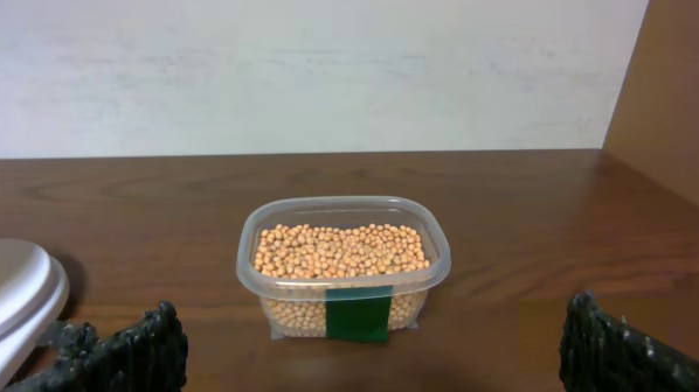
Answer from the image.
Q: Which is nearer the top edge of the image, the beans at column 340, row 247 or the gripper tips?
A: The beans at column 340, row 247
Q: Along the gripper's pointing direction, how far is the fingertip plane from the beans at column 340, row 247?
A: 7.9 inches
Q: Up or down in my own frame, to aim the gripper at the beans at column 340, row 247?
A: Down
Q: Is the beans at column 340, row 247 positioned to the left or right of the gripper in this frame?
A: Left
